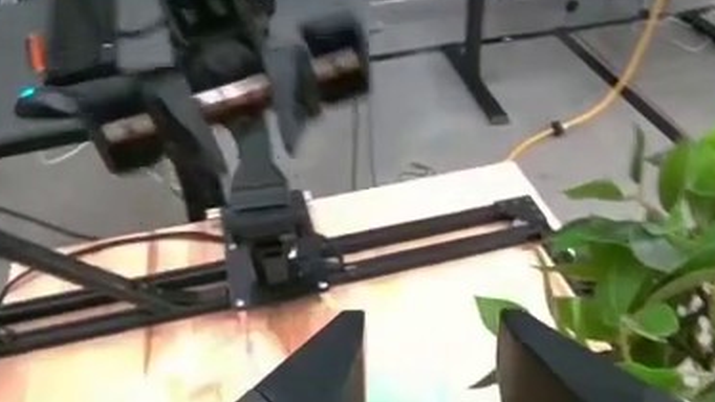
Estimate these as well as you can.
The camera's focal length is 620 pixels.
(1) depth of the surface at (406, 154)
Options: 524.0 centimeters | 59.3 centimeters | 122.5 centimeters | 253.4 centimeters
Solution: 253.4 centimeters
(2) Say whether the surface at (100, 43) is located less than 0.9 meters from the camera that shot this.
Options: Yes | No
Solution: No
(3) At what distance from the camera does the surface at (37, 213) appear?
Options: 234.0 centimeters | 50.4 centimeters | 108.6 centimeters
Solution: 234.0 centimeters
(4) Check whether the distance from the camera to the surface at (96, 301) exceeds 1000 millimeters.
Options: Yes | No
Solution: No
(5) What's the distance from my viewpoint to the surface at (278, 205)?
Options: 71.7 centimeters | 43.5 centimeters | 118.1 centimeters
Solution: 71.7 centimeters
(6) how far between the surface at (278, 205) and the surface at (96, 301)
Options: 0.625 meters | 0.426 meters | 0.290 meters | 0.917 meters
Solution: 0.290 meters
